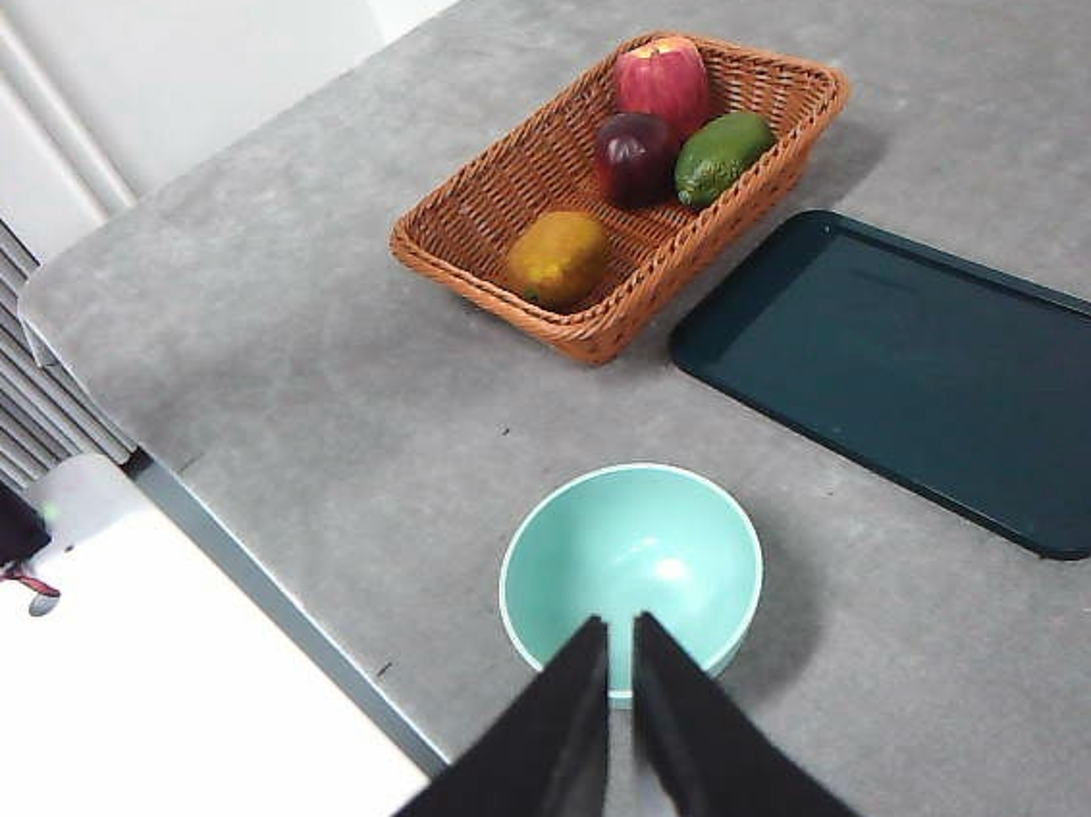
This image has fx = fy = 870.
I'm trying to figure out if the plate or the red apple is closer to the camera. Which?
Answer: plate
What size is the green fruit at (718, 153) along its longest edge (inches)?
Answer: 3.1
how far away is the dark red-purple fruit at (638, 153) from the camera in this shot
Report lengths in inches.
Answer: 22.9
